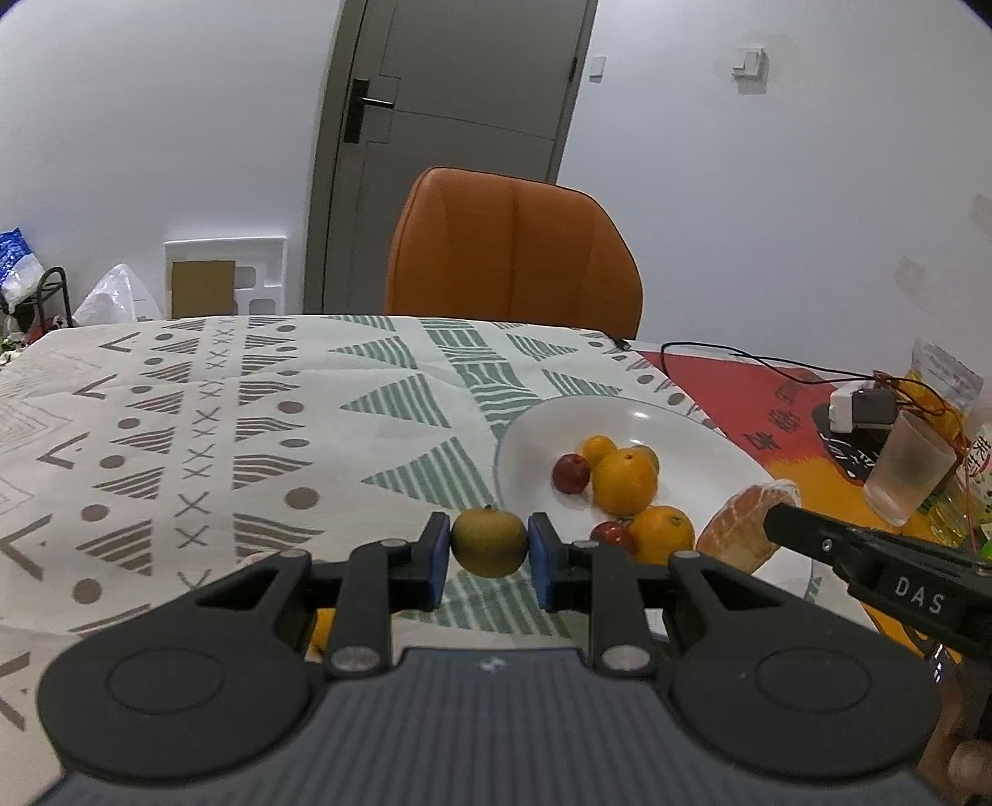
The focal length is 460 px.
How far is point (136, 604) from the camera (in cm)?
15.5
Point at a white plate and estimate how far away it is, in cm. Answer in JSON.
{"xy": [534, 434], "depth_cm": 28.8}
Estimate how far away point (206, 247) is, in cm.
128.0
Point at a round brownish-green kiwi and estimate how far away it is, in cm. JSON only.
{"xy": [488, 539], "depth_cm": 13.2}
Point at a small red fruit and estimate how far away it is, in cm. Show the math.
Position in the image: (571, 471)
Edges: (571, 453), (571, 495)
Apparent size = 495 - 453 = 42 px
Real size ~ 2.6 cm
Depth = focal length * real size / apparent size = 460 * 2.6 / 42 = 28.5 cm
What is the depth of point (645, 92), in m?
1.086
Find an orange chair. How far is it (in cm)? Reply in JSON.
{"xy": [513, 247], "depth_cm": 75.7}
